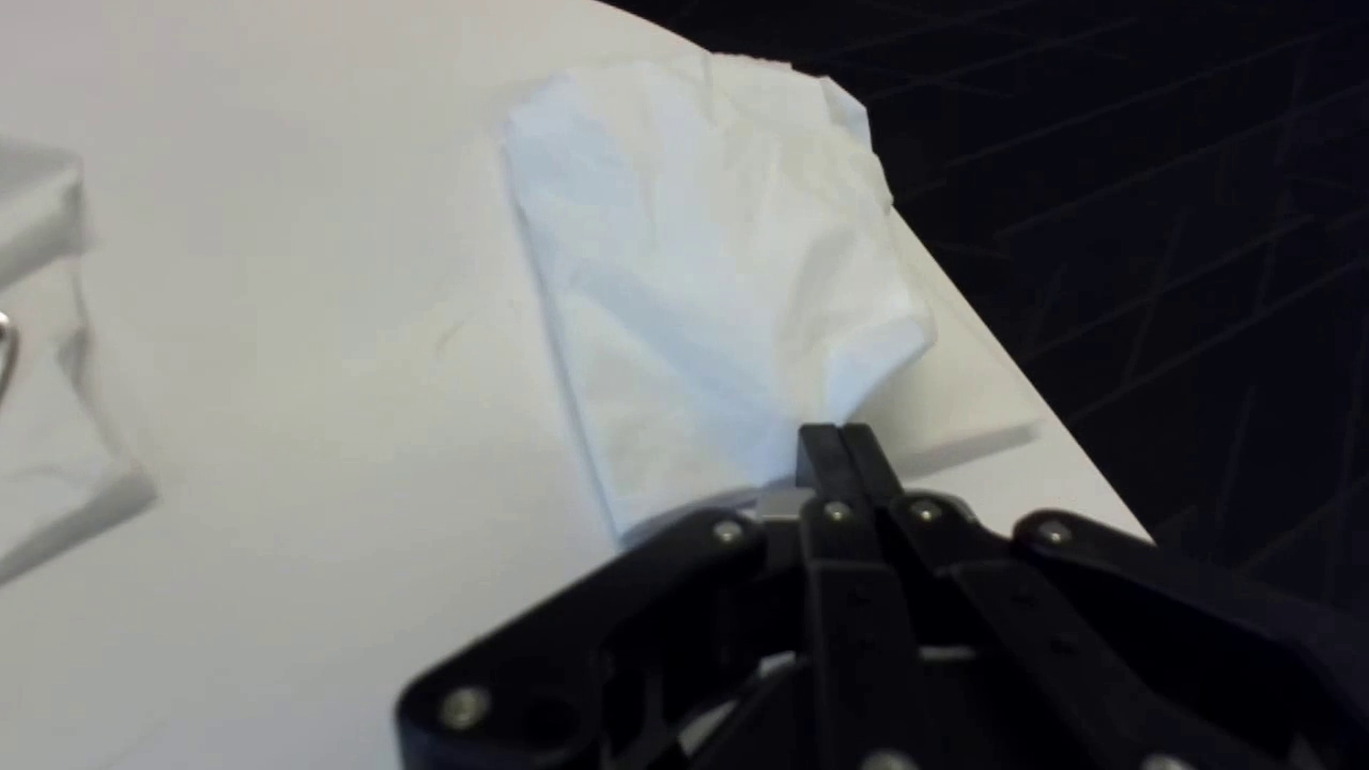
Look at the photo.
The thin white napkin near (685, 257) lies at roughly 180 mm from the camera.
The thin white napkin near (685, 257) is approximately 88 mm in width.
